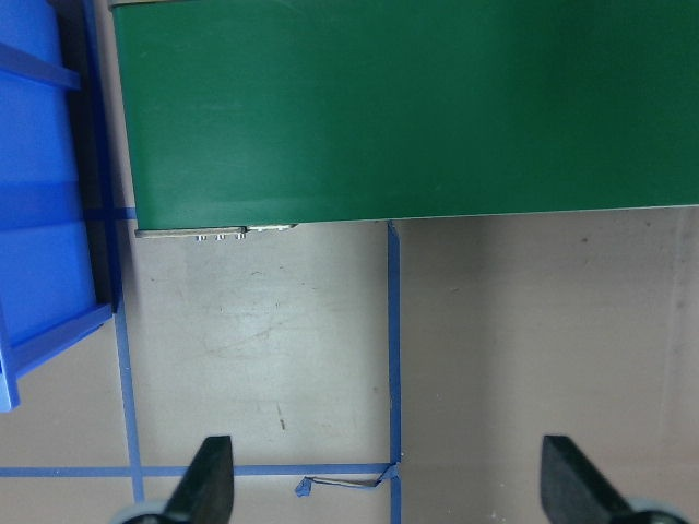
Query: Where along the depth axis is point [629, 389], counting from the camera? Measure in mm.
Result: 445 millimeters
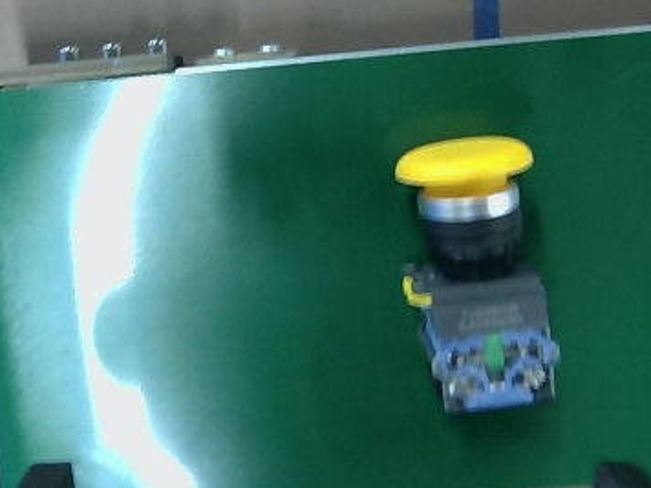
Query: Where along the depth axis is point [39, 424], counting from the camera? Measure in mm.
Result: 285 millimeters
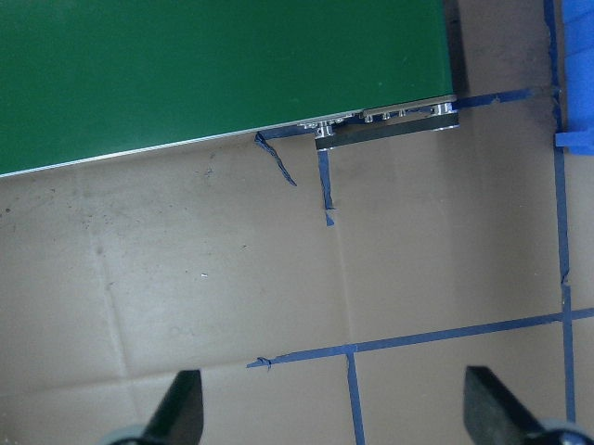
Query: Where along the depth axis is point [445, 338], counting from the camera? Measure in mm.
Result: 470 millimeters
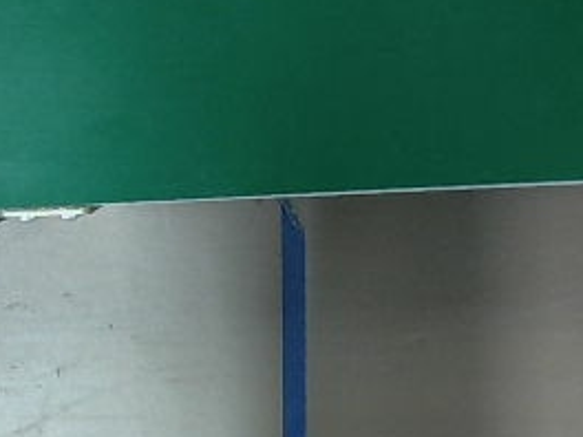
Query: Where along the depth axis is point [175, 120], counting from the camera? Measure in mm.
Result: 352 millimeters
